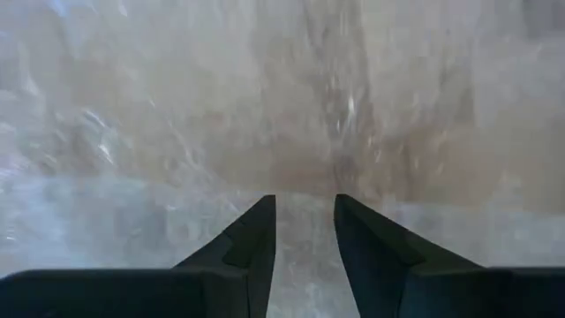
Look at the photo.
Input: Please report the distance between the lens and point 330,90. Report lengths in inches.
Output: About 4.4 in.
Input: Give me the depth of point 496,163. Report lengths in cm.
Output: That's 11.9 cm.
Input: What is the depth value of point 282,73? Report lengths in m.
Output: Maybe 0.110 m.
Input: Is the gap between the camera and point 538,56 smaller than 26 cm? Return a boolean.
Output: True
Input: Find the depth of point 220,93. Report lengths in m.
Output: 0.109 m from the camera.
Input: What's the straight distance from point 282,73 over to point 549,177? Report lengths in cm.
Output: ~12.2 cm
